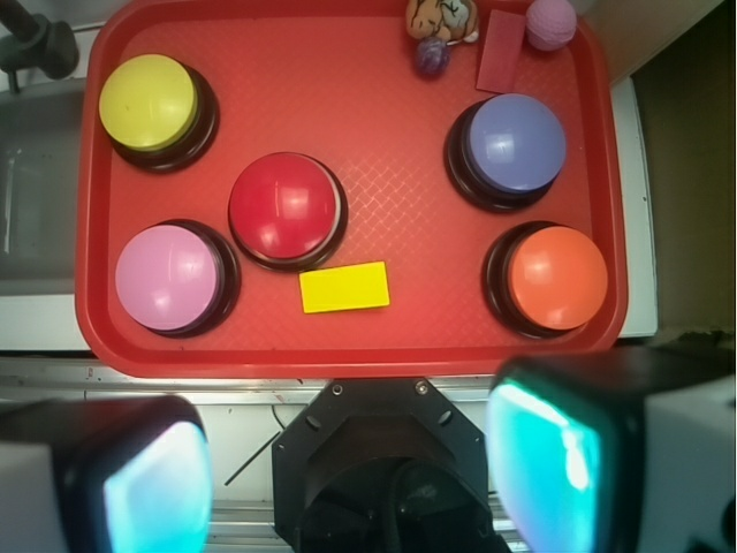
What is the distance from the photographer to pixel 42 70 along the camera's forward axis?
30.9 cm

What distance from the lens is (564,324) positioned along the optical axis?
0.26m

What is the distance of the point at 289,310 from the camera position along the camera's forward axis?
0.952 feet

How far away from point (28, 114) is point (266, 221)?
25.8cm

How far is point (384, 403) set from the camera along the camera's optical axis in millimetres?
276

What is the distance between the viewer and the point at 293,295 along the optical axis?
0.29 metres

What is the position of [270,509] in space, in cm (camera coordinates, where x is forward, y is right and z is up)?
(28.6, -6.2, -17.6)

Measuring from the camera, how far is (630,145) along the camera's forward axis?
0.996ft

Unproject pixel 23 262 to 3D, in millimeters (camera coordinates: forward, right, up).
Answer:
(303, -278, 17)

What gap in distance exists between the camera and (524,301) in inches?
10.25

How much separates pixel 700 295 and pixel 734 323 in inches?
1.33

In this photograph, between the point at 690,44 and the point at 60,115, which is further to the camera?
the point at 60,115

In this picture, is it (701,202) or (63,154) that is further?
(63,154)

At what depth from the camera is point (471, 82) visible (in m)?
0.30

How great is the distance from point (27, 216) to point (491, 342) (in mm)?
401

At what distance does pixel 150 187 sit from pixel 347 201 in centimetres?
15.6

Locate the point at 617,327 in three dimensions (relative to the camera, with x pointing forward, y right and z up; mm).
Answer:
(282, 206, -35)

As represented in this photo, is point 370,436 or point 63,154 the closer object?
point 370,436

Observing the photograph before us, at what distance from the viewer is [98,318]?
28.4cm

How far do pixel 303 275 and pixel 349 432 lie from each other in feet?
0.37

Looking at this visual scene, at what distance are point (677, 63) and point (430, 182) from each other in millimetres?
211
